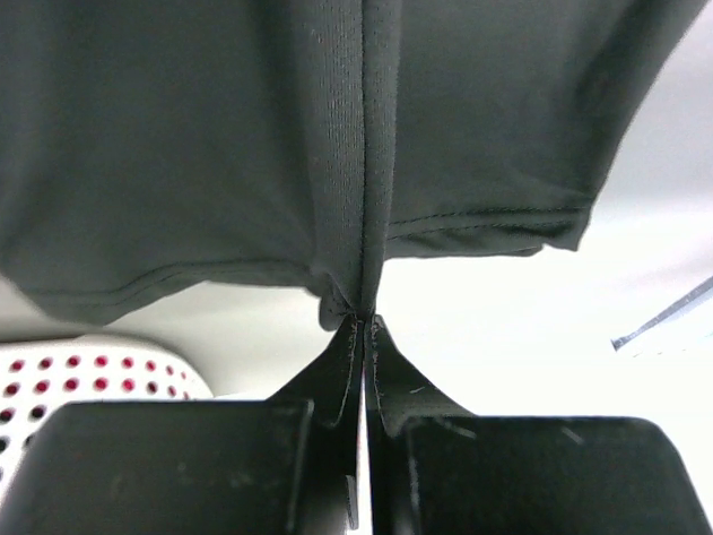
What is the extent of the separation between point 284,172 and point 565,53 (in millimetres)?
86

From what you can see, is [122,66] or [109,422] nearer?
[109,422]

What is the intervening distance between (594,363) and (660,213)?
0.964ft

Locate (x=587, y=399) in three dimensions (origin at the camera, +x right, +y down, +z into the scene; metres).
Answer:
(0.233, 0.133, 0.438)

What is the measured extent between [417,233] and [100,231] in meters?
0.11

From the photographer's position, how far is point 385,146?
0.12m

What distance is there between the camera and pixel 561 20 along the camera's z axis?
113mm

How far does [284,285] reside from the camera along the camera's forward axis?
6.55 inches

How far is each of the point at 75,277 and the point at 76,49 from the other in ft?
0.26

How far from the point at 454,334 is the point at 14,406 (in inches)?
9.69

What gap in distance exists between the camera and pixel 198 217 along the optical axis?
0.14 meters

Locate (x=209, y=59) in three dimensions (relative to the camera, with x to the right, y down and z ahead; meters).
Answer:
(-0.035, -0.049, 0.105)

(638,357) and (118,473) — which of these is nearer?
(118,473)

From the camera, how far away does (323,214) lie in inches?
5.20

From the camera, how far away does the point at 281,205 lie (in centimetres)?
13.9

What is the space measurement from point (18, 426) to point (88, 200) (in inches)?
4.39

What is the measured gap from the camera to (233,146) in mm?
124

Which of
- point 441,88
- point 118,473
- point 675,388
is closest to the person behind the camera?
point 118,473

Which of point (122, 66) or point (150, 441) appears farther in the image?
point (122, 66)

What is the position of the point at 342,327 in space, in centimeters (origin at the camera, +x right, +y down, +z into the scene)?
(-0.4, 1.8, 13.0)

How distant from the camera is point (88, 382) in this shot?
0.642 ft

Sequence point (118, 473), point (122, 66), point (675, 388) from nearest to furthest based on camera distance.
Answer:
point (118, 473) < point (122, 66) < point (675, 388)

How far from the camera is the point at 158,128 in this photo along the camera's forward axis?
0.12 meters
